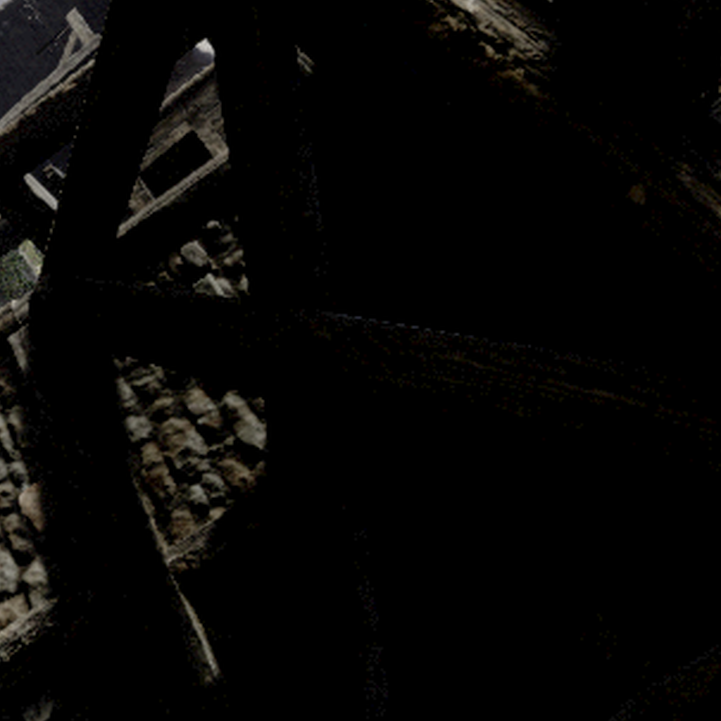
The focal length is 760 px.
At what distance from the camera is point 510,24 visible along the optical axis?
2450 mm

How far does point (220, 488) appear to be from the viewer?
4.59 m

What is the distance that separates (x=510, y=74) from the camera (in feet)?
7.78

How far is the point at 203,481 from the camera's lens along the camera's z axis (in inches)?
183

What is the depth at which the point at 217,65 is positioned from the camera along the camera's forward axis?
4.05 m

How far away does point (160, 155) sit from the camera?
10.2 meters

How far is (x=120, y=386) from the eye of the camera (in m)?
5.17

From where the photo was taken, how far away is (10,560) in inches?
186
